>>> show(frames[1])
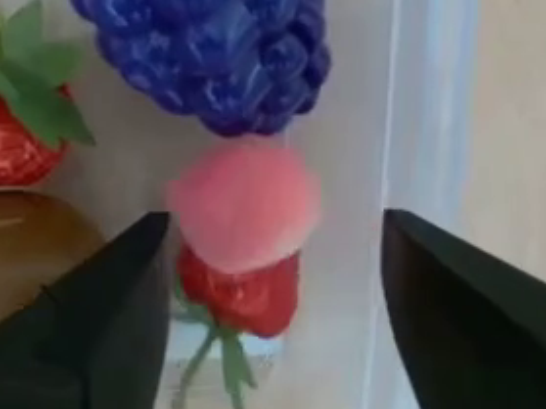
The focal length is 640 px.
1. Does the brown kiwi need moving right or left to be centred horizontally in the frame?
right
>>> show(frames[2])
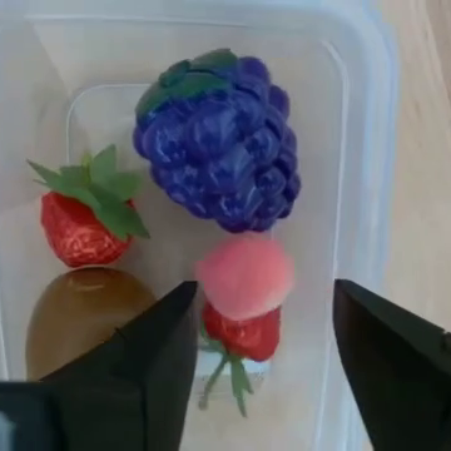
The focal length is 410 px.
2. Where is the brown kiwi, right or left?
left
